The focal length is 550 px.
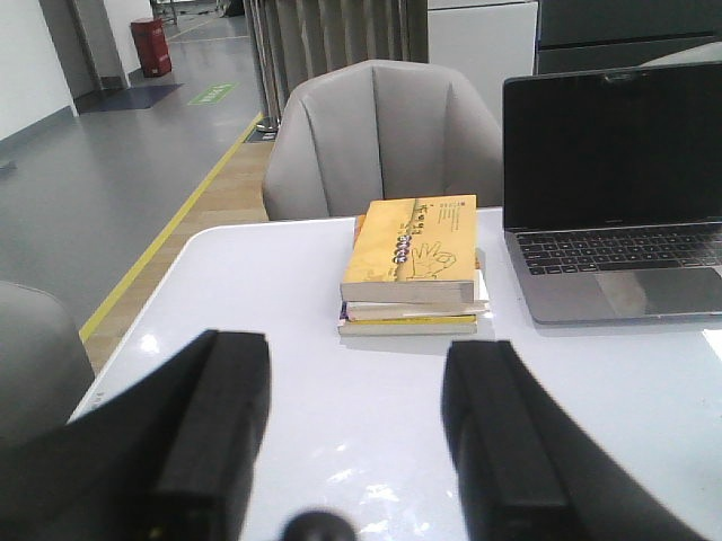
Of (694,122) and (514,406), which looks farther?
(694,122)

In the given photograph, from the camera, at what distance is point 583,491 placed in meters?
0.070

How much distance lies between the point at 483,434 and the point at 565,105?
2.317 ft

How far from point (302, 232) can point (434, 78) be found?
17.72 inches

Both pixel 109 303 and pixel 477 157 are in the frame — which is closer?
pixel 477 157

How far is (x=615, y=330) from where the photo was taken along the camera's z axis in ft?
1.923

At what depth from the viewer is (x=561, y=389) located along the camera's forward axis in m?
0.523

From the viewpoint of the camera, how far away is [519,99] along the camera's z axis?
71.3cm

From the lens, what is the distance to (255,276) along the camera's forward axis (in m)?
0.752

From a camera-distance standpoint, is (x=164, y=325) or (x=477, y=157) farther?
(x=477, y=157)

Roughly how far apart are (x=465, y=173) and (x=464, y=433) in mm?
1007

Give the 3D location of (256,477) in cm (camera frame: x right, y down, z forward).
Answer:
(-8.9, 19.6, 47.0)

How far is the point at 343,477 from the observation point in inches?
18.19

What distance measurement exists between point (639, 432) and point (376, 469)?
0.737ft

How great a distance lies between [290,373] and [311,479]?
13.4 centimetres

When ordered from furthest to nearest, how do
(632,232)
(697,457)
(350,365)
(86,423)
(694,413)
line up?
1. (632,232)
2. (350,365)
3. (694,413)
4. (697,457)
5. (86,423)

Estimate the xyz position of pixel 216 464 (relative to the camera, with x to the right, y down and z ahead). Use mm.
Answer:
(-20, 30, 76)

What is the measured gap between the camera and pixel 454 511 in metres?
0.426

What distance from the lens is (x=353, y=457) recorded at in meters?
0.479

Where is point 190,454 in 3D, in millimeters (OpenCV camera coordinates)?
(-24, 29, 78)

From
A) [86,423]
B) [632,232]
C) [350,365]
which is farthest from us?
[632,232]

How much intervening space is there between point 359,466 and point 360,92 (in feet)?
2.604

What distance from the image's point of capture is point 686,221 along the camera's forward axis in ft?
2.458
